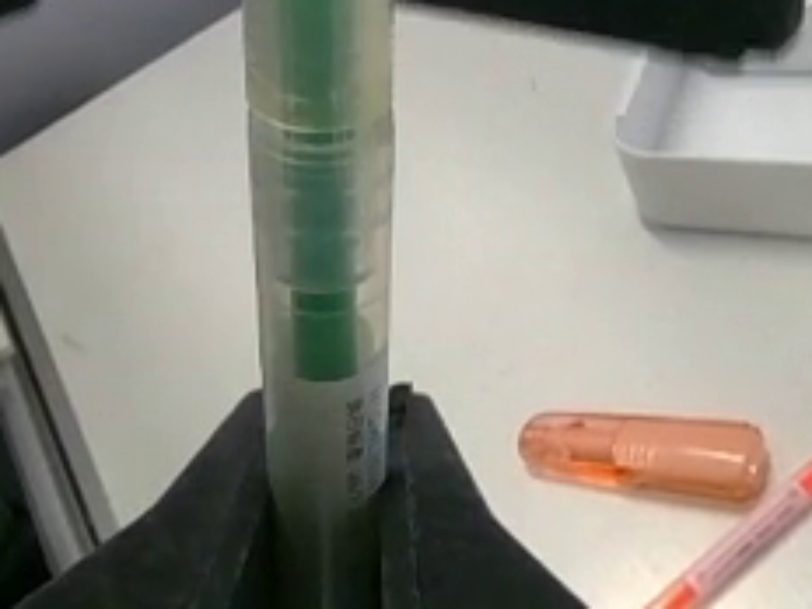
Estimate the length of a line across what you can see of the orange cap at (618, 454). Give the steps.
True span: about 8.5 cm
Endpoints: (518, 449), (767, 463)
Span in pixels = sqrt((767 - 518)^2 + (463 - 449)^2) = 249 px
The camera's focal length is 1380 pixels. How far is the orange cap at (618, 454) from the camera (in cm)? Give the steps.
Depth = focal length * true span / span in pixels = 1380 * 8.5 / 249 = 47.1 cm
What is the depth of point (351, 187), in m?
0.091
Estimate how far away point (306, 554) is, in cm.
11.3
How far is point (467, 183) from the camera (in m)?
0.587
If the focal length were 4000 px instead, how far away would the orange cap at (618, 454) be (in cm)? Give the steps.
Depth = focal length * true span / span in pixels = 4000 * 8.5 / 249 = 136.5 cm
